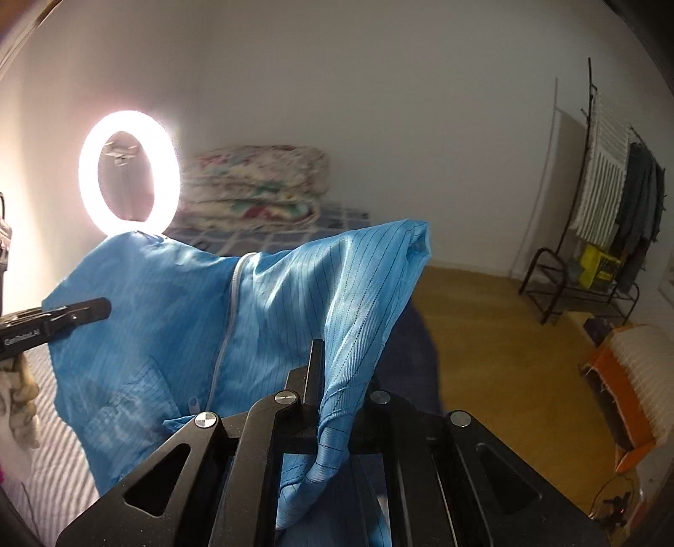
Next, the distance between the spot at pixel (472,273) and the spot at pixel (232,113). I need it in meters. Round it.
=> It comes to 1.75 m.
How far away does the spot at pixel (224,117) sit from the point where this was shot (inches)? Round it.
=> About 45 in.
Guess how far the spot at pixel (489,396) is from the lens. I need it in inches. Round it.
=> It's 30 in away.
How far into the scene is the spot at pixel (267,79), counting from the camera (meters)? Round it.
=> Its depth is about 1.05 m.
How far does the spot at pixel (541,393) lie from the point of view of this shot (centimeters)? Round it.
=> 76 cm.
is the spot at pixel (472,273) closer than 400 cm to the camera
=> Yes.
